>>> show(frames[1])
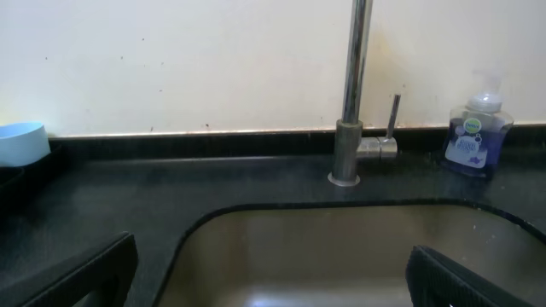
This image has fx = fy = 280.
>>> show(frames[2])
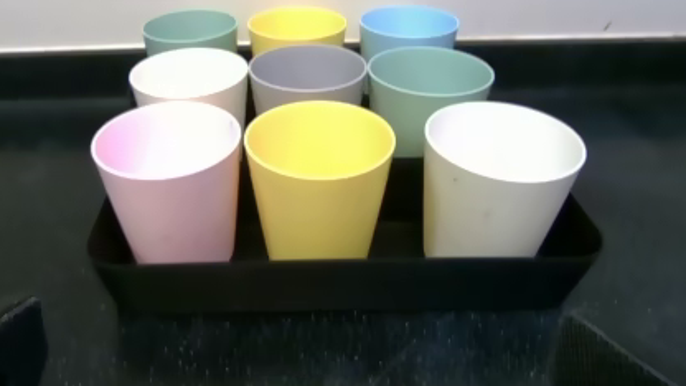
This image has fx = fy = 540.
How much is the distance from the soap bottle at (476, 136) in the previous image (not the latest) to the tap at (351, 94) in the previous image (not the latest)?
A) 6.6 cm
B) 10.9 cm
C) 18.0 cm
C) 18.0 cm
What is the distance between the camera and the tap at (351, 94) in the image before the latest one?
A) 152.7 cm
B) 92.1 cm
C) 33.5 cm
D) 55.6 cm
C) 33.5 cm
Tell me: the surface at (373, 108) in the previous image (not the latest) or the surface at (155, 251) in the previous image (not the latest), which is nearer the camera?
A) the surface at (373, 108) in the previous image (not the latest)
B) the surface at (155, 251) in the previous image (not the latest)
B) the surface at (155, 251) in the previous image (not the latest)
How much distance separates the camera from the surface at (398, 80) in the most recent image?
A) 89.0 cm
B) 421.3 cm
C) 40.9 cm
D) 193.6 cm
C) 40.9 cm
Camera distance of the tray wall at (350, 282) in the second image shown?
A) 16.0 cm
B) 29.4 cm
B) 29.4 cm
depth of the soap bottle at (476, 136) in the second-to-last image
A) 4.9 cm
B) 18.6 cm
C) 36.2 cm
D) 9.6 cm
C) 36.2 cm
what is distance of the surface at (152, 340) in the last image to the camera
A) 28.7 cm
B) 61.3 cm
A) 28.7 cm
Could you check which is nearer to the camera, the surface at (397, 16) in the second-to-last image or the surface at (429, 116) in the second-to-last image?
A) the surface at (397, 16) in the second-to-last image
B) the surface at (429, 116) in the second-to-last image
A) the surface at (397, 16) in the second-to-last image
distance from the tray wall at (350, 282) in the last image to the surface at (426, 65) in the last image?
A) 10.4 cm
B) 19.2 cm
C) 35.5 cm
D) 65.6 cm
B) 19.2 cm
